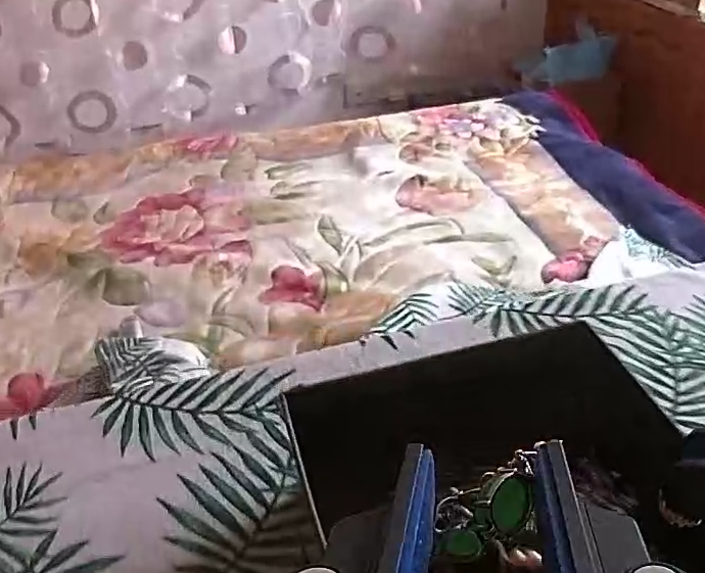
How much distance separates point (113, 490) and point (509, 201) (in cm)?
90.0

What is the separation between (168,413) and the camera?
29.7cm

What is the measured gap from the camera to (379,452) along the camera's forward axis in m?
0.240

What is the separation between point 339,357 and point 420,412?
9.0 centimetres

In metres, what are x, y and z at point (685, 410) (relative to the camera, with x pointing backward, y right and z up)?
(-0.270, 0.159, -0.061)

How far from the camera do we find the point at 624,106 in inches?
68.95

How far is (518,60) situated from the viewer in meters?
2.066

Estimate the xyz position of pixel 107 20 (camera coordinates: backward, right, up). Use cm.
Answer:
(-169.7, -77.9, 79.2)

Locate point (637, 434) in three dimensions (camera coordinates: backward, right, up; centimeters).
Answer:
(-21.3, 10.5, -5.6)

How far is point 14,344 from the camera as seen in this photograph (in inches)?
30.66

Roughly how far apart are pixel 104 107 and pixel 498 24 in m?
1.335

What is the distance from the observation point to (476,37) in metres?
2.011

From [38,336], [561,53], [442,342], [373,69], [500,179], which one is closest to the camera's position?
[442,342]

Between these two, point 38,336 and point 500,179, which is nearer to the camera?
point 38,336

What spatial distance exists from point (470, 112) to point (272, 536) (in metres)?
1.278

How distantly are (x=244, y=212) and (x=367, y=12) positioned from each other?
1.147m

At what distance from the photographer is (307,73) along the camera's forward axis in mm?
1975

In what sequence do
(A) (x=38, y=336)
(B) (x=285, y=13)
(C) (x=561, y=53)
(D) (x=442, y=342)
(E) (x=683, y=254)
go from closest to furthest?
(D) (x=442, y=342) → (A) (x=38, y=336) → (E) (x=683, y=254) → (C) (x=561, y=53) → (B) (x=285, y=13)

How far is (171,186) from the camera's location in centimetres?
117.1

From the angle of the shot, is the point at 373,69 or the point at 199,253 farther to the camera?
the point at 373,69

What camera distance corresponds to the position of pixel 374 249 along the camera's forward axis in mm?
937

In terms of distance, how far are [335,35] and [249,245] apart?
1.221m

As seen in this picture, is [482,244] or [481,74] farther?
[481,74]
